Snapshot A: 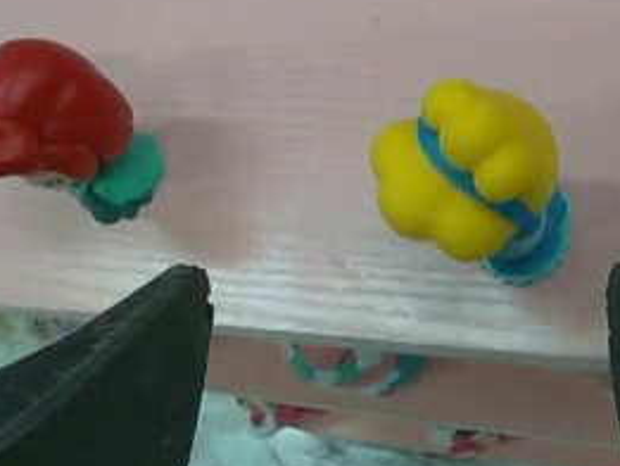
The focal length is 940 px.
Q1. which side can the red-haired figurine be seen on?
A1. left

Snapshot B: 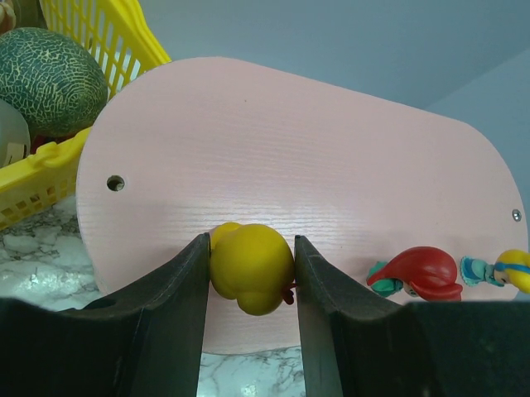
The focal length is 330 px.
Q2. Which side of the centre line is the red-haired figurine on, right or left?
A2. right

